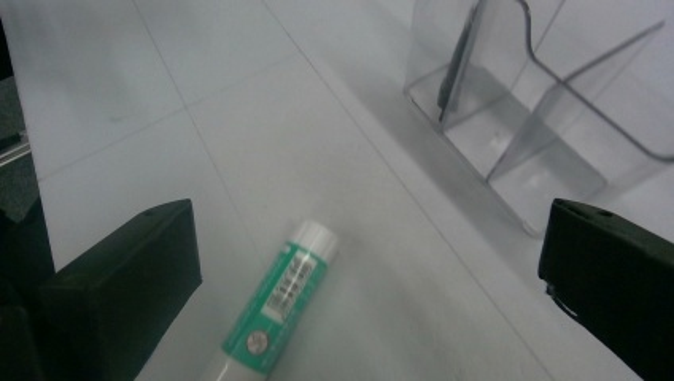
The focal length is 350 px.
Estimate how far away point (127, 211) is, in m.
0.211
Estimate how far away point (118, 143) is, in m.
0.233
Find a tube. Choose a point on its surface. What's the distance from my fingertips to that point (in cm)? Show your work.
Where the fingertips would meet: pixel (363, 216), depth ~ 11.2 cm
Tube: pixel (278, 296), depth ~ 15.7 cm
Ahead = object depth - fingertip depth = 15.7 - 11.2 = 4.5 cm
Right of the fingertips ~ -3.5 cm
Down from the fingertips ~ 4.0 cm
Straight-line distance = sqrt(ahead**2 + right**2 + down**2) = sqrt(4.5**2 + (-3.5)**2 + 4.0**2) = 7.0 cm
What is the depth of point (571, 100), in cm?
11.9
